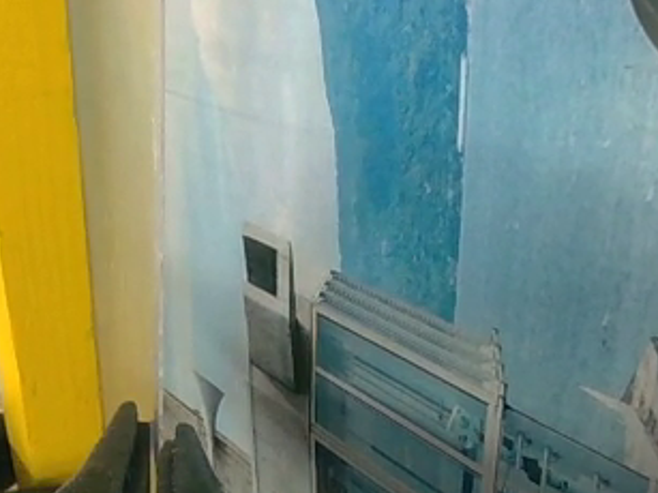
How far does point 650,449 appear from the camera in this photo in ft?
0.307

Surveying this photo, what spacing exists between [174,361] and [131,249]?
0.088ft

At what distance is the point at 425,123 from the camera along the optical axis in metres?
0.106

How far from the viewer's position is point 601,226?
9.1 centimetres

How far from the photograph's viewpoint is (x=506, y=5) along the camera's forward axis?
93 millimetres

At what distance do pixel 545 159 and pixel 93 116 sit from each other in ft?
0.332

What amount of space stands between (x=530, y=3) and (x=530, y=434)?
1.98 inches

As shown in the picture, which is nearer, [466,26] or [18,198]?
[466,26]

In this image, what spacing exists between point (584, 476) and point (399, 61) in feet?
0.178

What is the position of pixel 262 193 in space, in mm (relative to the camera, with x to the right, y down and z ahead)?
(-11, -8, 138)

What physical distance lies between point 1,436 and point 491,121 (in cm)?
16.7

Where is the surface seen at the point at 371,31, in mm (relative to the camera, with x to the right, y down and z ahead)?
(5, -26, 109)

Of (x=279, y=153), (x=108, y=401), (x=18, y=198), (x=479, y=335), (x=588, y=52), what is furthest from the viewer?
(x=108, y=401)

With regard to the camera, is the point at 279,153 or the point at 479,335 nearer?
the point at 479,335

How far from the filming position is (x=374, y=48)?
110 mm

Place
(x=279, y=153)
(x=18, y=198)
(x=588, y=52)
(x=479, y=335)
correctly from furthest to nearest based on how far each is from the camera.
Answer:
1. (x=18, y=198)
2. (x=279, y=153)
3. (x=479, y=335)
4. (x=588, y=52)

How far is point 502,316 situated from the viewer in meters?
0.105

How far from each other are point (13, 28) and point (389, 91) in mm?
82

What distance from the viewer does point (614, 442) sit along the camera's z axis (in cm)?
9.7

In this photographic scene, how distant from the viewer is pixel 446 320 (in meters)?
0.113

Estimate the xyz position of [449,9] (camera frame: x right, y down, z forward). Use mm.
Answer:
(13, -26, 99)

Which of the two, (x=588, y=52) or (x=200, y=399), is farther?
(x=200, y=399)

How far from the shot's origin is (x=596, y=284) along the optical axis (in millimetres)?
94
